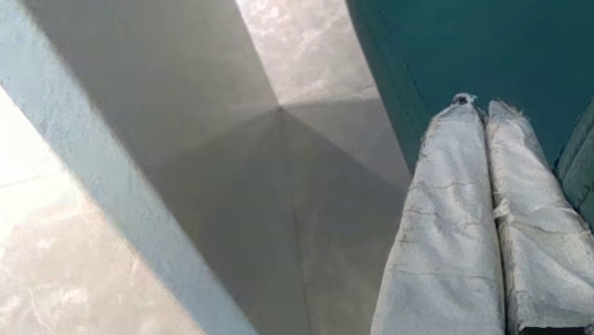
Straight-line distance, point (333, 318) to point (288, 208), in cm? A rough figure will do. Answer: 22 centimetres
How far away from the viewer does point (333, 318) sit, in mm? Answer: 945 millimetres
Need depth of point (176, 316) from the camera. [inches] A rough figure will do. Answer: 40 inches
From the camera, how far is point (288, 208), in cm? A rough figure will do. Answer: 109 centimetres
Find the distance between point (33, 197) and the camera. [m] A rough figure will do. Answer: 1.27 metres
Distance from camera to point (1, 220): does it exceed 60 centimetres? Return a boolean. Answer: true
